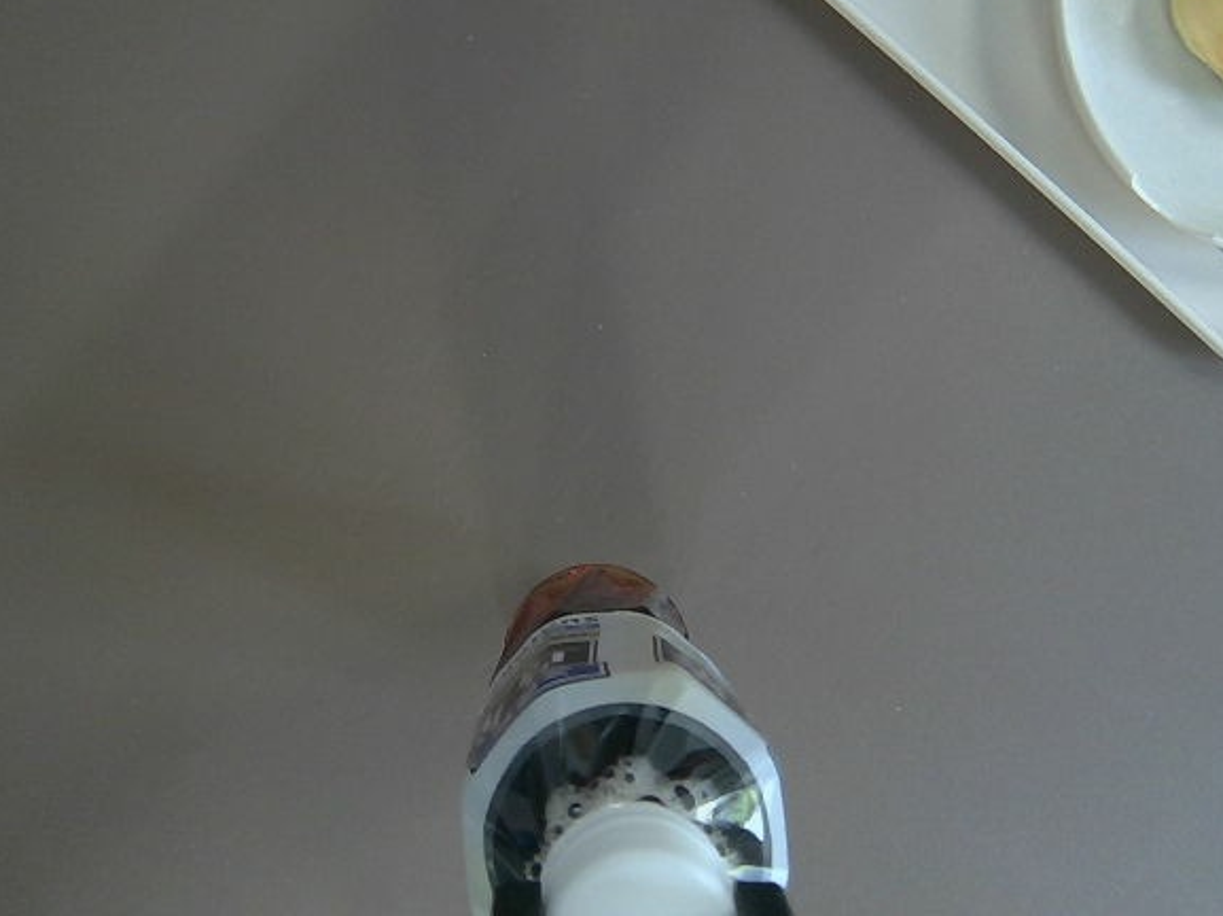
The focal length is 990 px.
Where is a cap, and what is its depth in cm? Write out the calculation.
Pixel: (632, 861)
Edges: (547, 858), (719, 858)
Span in pixels = 719 − 547 = 172 px
Real span ≈ 3.2 cm
Distance = focal length × real span / span in pixels = 990 × 3.2 / 172 = 18.4 cm
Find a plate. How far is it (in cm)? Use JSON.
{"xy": [1164, 119], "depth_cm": 37.9}
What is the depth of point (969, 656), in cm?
38.0
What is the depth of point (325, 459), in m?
0.367
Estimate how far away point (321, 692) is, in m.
0.367
